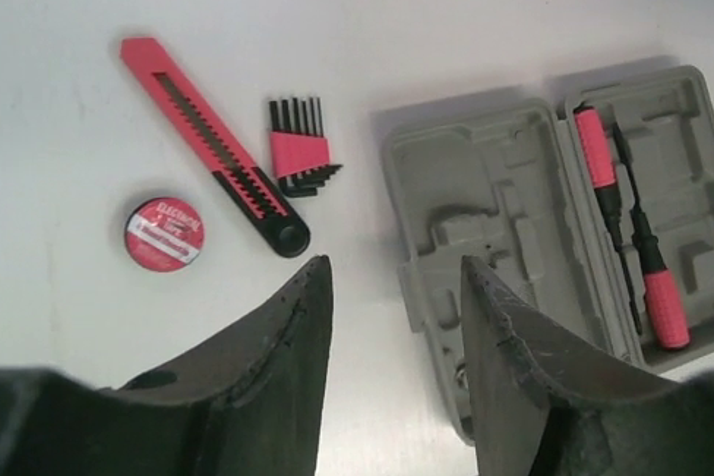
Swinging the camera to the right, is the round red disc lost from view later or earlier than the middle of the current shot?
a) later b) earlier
b

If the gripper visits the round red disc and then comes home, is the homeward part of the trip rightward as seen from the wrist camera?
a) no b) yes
b

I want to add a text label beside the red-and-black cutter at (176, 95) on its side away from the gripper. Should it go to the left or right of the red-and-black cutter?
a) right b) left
b

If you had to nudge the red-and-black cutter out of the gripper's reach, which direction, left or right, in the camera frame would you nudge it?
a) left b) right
a

